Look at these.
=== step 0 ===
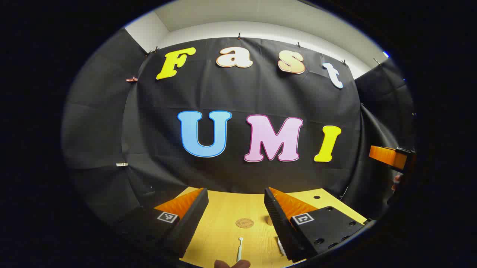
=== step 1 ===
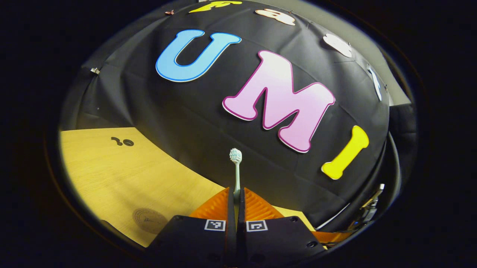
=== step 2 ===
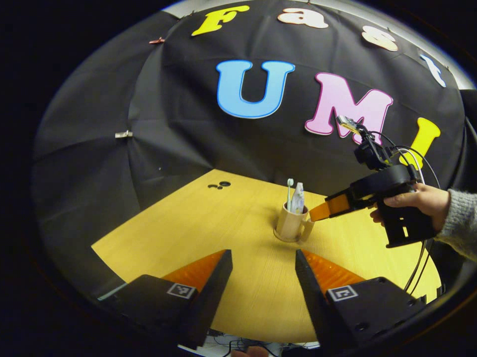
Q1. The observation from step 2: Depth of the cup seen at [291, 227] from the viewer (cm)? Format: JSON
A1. {"value_cm": 41.0}

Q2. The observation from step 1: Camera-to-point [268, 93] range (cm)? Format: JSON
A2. {"value_cm": 35.4}

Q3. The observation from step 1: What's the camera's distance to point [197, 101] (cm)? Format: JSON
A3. {"value_cm": 37.8}

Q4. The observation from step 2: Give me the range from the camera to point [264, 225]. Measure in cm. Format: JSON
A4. {"value_cm": 48.8}

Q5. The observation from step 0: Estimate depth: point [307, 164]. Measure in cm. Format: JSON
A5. {"value_cm": 70.6}

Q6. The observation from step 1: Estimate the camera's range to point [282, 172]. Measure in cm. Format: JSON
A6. {"value_cm": 41.1}

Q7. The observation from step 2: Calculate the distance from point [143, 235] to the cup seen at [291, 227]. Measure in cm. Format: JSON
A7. {"value_cm": 43.2}

